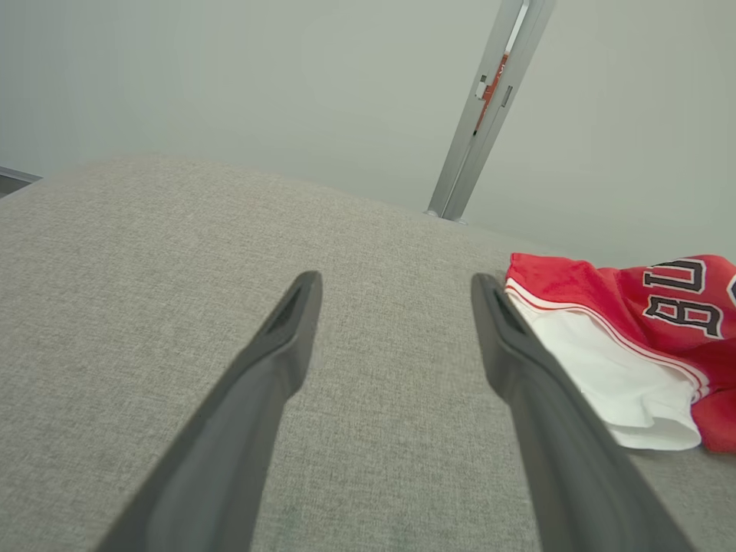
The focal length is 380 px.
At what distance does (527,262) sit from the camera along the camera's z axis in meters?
0.328

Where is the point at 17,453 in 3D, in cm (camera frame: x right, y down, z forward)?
(-14.7, 7.4, 15.7)

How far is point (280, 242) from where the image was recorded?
0.309 metres

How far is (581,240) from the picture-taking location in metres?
0.765

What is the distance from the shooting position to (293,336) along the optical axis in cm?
8.2

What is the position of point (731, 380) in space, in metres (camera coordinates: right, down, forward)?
(0.262, 0.076, 0.250)

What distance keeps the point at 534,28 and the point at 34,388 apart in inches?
28.77

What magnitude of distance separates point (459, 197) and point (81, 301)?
0.651m

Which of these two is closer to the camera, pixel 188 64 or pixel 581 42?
pixel 581 42

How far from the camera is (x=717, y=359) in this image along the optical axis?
0.259 m

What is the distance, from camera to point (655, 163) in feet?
2.167

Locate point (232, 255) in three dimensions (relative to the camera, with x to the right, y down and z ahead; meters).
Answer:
(-0.101, -0.016, 0.283)

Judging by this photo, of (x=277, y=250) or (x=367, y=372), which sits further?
(x=277, y=250)

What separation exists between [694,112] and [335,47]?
2.094 ft

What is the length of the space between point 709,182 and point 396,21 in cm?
66.3

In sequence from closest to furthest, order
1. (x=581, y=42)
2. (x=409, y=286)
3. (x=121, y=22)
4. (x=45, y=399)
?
(x=45, y=399) → (x=409, y=286) → (x=581, y=42) → (x=121, y=22)

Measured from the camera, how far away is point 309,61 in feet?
2.062

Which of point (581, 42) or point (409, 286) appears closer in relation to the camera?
point (409, 286)

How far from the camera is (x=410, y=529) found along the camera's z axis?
16.8 cm

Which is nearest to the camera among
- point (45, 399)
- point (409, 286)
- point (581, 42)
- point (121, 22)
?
point (45, 399)

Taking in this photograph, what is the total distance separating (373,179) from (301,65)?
0.237 metres

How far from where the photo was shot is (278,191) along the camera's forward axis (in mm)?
392

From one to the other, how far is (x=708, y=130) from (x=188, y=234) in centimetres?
85.2
